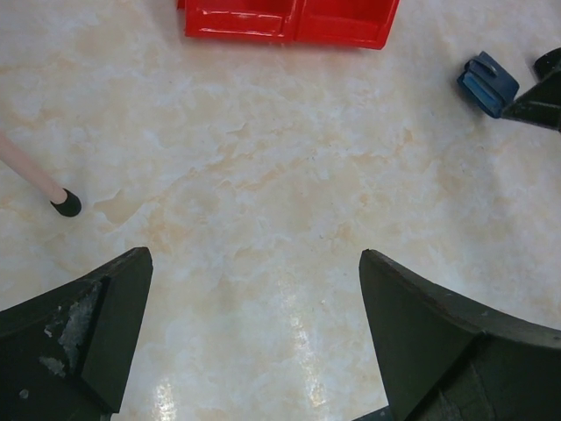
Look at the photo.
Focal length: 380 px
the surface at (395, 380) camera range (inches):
4.4
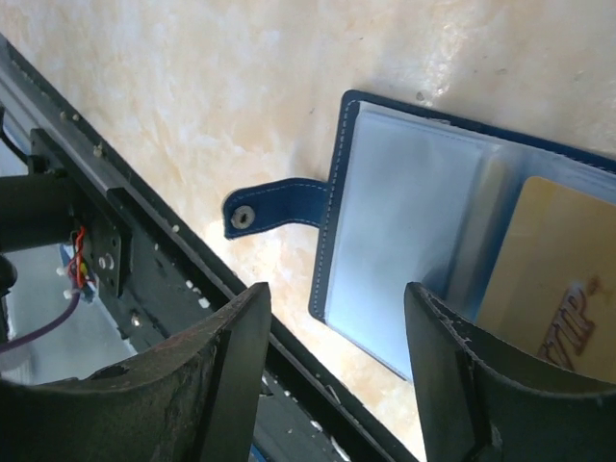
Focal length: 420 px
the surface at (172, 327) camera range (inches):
12.3
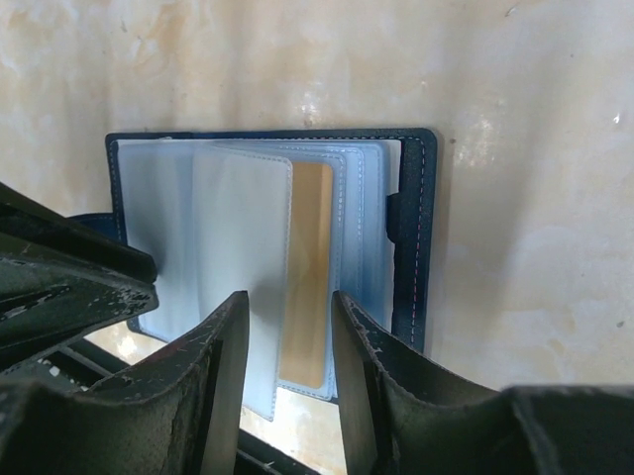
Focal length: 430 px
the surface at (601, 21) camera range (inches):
4.3
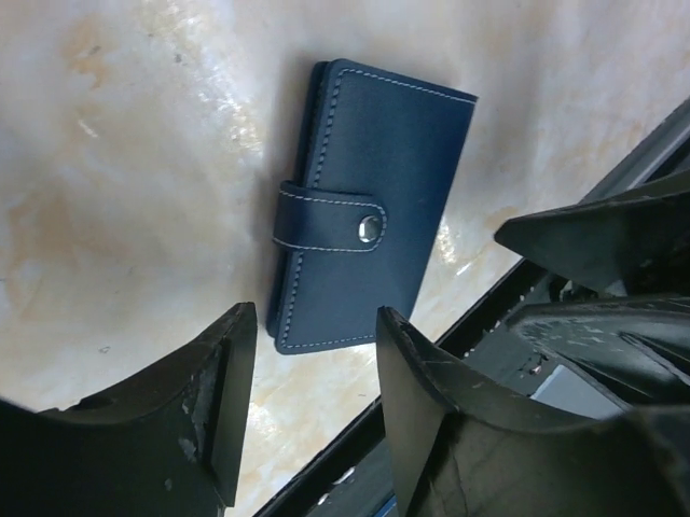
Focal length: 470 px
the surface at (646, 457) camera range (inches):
1.3
